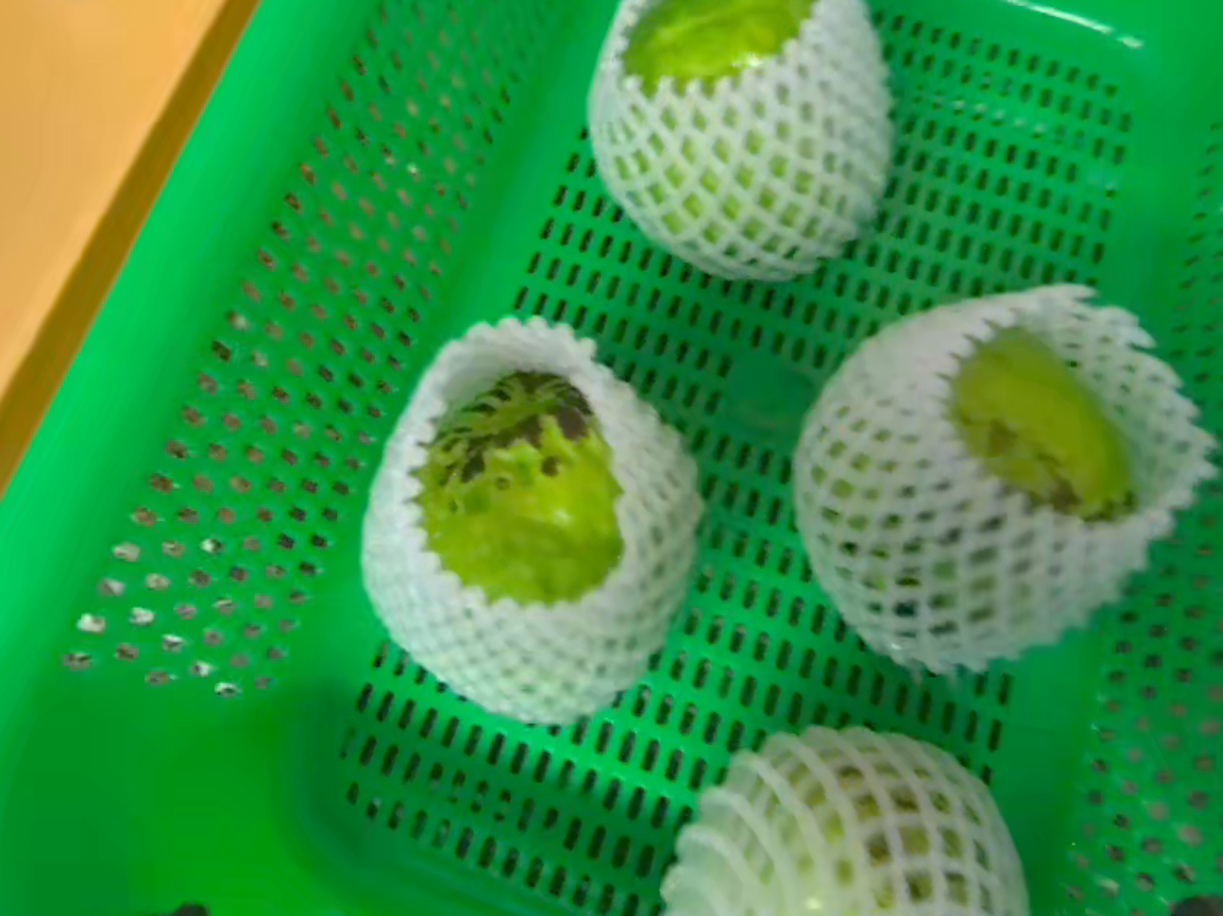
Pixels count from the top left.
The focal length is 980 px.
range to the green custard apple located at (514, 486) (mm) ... 202
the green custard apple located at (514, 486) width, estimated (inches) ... 1.6
